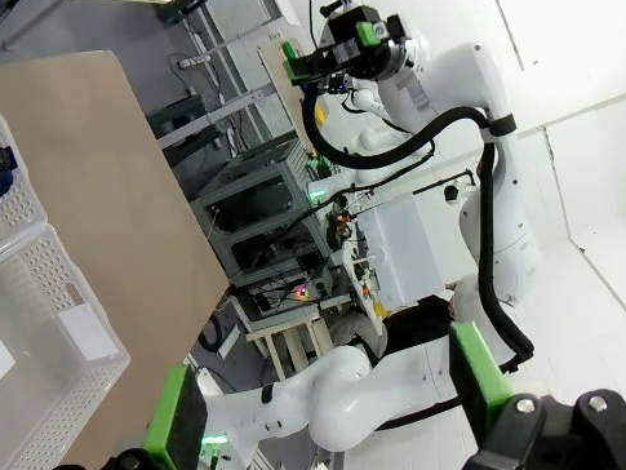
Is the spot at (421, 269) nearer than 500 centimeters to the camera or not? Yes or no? yes
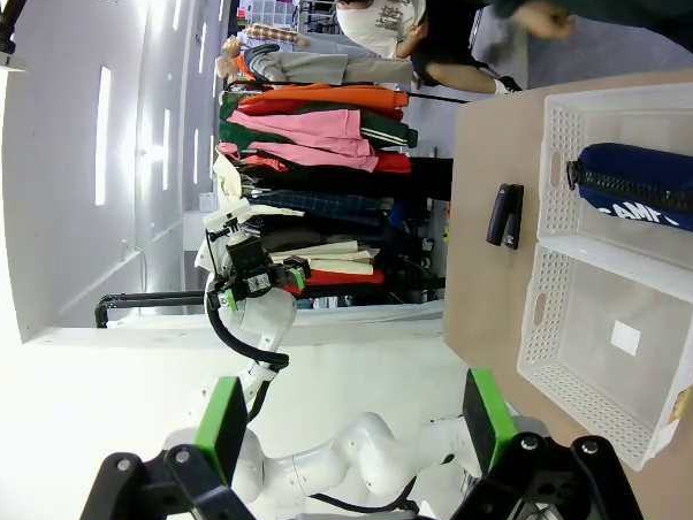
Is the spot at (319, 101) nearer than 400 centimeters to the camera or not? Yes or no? yes
